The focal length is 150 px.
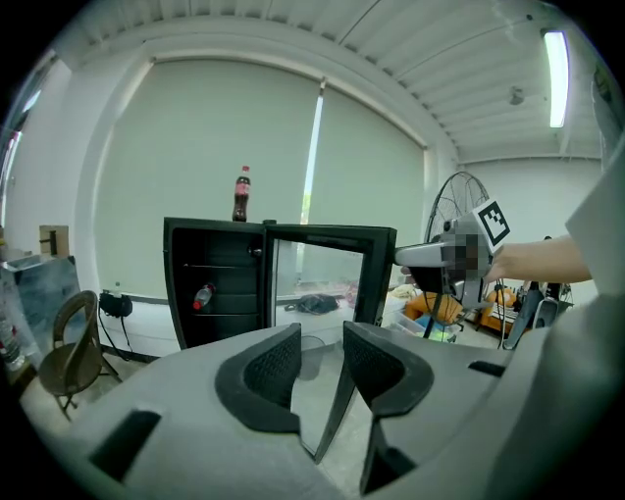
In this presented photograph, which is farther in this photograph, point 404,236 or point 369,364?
point 404,236

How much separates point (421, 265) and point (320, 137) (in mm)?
1348

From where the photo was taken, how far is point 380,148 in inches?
53.11

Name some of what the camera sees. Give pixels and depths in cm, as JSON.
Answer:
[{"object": "fridge shelves", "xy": [209, 284], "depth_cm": 68.1}]

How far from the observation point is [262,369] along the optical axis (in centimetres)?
6.6

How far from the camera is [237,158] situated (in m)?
0.890

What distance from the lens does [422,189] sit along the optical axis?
1736mm

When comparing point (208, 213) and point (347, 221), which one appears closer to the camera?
point (208, 213)

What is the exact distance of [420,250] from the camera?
0.534ft

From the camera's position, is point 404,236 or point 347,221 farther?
point 404,236

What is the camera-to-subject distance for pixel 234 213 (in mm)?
556

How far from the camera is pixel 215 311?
709 millimetres

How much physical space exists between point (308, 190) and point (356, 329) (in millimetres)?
1159

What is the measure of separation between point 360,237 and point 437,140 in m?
2.730

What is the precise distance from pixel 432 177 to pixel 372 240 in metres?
2.448

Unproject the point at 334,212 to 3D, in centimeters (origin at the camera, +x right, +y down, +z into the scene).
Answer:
(18.4, -32.4, 124.0)

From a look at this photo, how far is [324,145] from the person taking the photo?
1.113 metres

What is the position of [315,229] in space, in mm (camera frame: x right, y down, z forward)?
(5, -35, 258)
